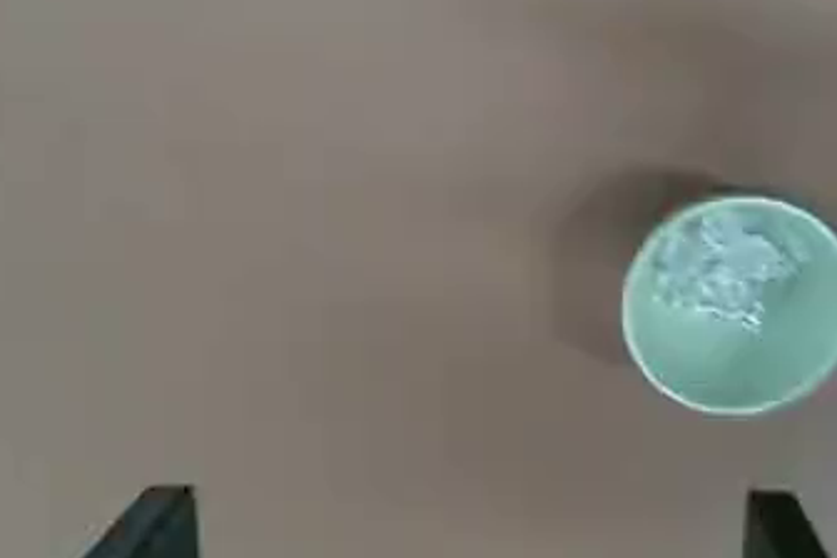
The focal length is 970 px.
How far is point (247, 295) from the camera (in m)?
0.55
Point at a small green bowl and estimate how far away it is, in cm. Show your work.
Location: (718, 367)
Opposite edges: (741, 198), (741, 414)
Size in the image = 414 - 198 = 216 px
Actual size ≈ 11.6 cm
Depth = focal length × actual size / size in the image = 970 × 11.6 / 216 = 52.1 cm
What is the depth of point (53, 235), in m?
0.54
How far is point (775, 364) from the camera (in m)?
0.52
